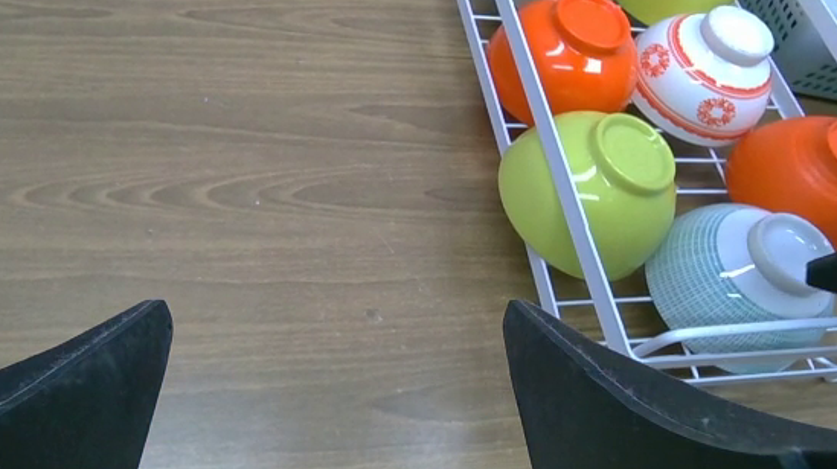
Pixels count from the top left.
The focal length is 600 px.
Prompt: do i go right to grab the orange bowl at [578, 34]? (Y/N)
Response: Y

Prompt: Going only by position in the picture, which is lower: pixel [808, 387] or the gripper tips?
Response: pixel [808, 387]

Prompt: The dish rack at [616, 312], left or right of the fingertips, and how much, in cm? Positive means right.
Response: 13.0

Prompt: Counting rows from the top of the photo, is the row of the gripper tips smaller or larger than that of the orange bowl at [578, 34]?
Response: larger

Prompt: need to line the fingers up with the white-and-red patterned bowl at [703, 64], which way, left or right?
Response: right

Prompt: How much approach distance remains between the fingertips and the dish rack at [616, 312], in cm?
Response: 7.6

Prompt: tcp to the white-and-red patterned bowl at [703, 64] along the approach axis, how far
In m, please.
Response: 0.278

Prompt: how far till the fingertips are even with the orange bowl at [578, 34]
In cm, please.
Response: 26.8

